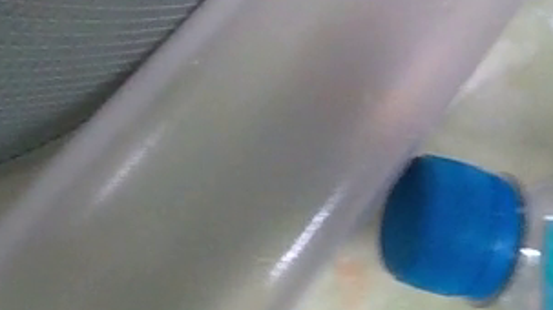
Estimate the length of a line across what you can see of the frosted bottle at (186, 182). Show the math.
Real span ≈ 5.3 cm
Endpoints: (110, 102), (297, 299)
Apparent span = √((297 − 110)² + (299 − 102)²) = 272 px
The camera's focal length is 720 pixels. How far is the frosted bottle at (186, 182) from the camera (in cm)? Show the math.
Distance = focal length × real span / apparent span = 720 × 5.3 / 272 = 14.0 cm
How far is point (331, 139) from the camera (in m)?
0.143
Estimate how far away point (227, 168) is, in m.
0.139
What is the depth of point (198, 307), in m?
0.129
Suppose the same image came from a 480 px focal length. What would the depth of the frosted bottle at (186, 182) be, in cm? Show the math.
Distance = focal length × real span / apparent span = 480 × 5.3 / 272 = 9.4 cm
